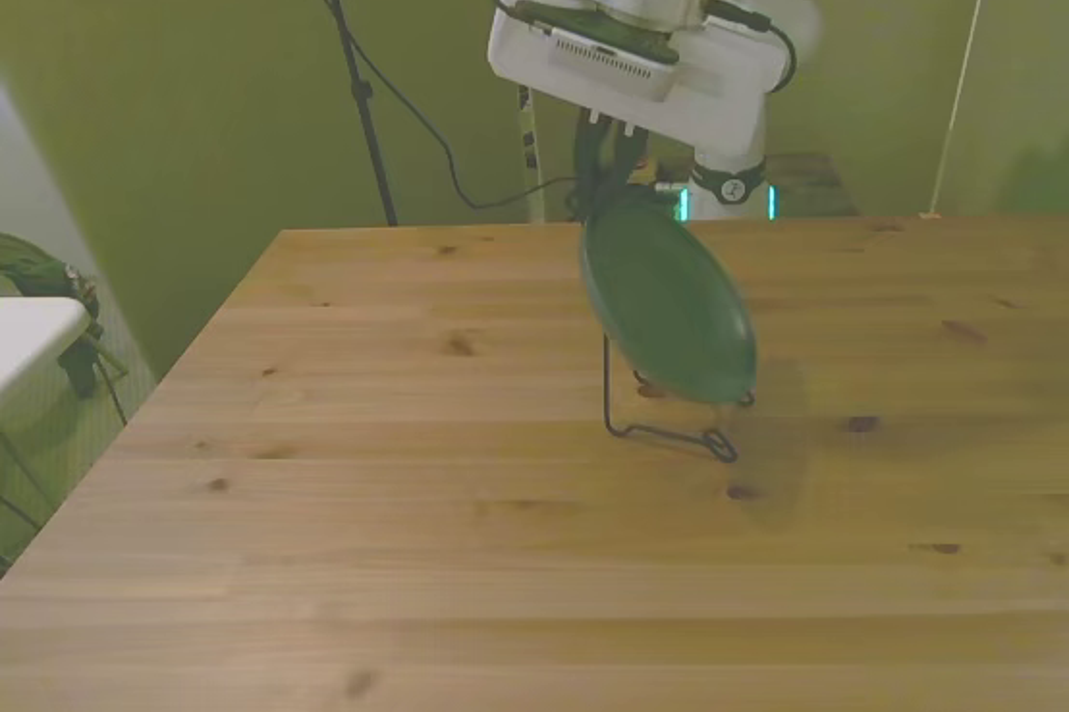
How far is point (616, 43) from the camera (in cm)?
50.8
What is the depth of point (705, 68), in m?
0.497
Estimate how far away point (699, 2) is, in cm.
47.5
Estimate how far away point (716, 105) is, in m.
0.504
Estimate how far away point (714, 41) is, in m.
0.485
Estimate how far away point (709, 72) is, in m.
0.498
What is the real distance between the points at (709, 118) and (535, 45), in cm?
13.2
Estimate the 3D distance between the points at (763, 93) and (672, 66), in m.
0.063
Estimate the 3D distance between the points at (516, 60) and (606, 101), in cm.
7.2
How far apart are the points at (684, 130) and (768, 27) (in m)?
0.086
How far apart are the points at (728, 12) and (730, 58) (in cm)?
3.0
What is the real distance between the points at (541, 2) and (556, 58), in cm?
3.8
